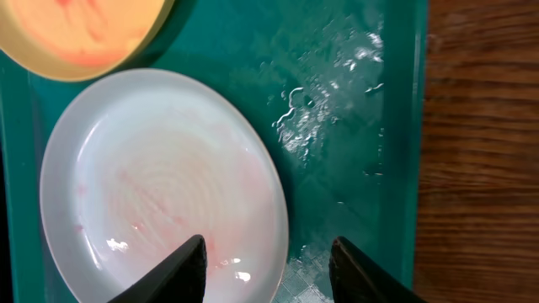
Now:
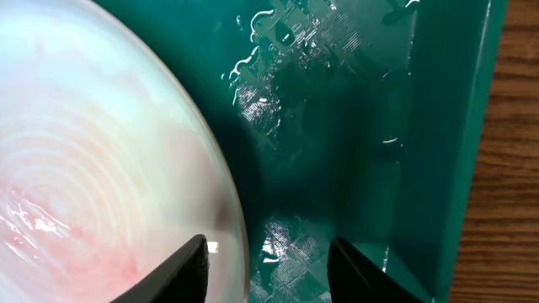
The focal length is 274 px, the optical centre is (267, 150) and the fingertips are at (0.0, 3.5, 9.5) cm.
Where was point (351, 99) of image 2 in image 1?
[349, 138]
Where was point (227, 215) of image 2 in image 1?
[275, 208]
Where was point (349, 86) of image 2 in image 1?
[348, 130]
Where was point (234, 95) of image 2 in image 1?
[279, 135]
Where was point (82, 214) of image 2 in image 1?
[183, 208]
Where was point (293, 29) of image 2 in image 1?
[314, 99]
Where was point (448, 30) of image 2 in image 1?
[398, 101]
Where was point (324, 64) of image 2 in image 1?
[332, 118]
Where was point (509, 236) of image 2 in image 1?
[458, 226]
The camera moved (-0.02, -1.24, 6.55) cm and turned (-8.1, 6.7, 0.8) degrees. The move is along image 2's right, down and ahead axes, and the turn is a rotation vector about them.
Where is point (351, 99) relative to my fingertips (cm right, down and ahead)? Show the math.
In image 1: (349, 138)
Lens distortion: small
Without the rotation = (349, 138) rotated by (8.1, -6.7, -0.8) degrees = (316, 99)
Parallax in x = 316 - 351 = -35 px
Pixels from centre = 316 - 267 = 49 px
Depth = (focal length * move right - pixels from centre * move ahead) / parallax = (274 * (-0.02) - 49 * 6.55) / (-35) = (-5.48 - 320.95) / (-35) = -326.43 / (-35) = 9.3 cm
Right of the camera = (x - centre x) * depth / focal length = (351 - 267) * 9.3 / 274 = 2.9 cm
Down from the camera = (y - centre y) * depth / focal length = (99 - 150) * 9.3 / 274 = -1.7 cm
Offset = (right, down, depth) - fingertips = (2.9, -1.7, 9.3) - (0.0, 3.5, 9.5) = (2.9, -5.2, -0.2) cm
If I closed now, would that point be between the fingertips? no
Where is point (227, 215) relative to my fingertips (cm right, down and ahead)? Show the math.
In image 1: (275, 208)
Lens distortion: small
Without the rotation = (275, 208) rotated by (8.1, -6.7, -0.8) degrees = (244, 169)
Parallax in y = 169 - 215 = -46 px
Pixels from centre = 169 - 150 = 19 px
Depth = (focal length * move down - pixels from centre * move ahead) / parallax = (274 * (-1.24) - 19 * 6.55) / (-46) = (-339.76 - 124.45) / (-46) = -464.21 / (-46) = 10.1 cm
Right of the camera = (x - centre x) * depth / focal length = (227 - 267) * 10.1 / 274 = -1.5 cm
Down from the camera = (y - centre y) * depth / focal length = (215 - 150) * 10.1 / 274 = 2.4 cm
Offset = (right, down, depth) - fingertips = (-1.5, 2.4, 10.1) - (0.0, 3.5, 9.5) = (-1.5, -1.1, 0.6) cm
If I closed now, would that point be between the fingertips? maybe
